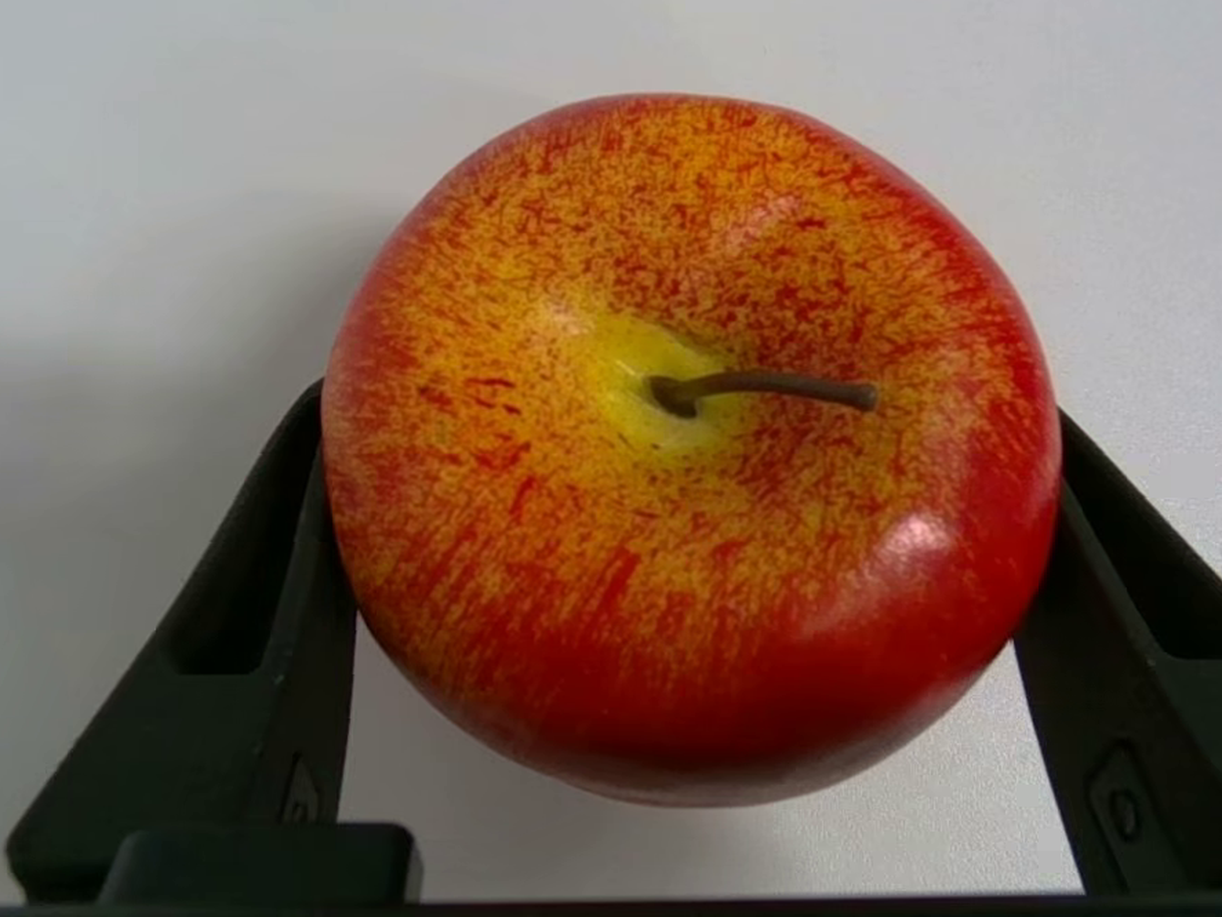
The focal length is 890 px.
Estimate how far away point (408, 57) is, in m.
0.172
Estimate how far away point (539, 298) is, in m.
0.084
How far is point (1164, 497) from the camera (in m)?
0.153
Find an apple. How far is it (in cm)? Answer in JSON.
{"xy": [698, 567], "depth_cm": 7.3}
